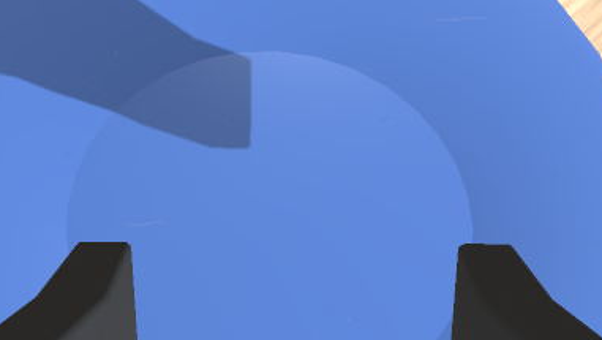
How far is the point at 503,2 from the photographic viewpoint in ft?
0.596

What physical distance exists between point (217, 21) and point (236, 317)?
79mm

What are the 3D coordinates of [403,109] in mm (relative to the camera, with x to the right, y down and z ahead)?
(24, -14, 202)

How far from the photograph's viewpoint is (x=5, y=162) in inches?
7.96

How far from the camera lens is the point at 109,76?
0.646 ft

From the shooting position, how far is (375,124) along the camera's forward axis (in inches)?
8.01

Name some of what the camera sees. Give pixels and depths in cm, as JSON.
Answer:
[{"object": "plate", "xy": [267, 155], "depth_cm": 20.7}]

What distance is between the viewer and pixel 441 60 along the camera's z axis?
191mm

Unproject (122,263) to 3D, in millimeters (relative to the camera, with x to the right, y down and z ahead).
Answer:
(-29, 15, 142)

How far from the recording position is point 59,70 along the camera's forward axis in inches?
7.60

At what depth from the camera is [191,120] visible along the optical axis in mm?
204

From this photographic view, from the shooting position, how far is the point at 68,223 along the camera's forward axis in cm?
21.5
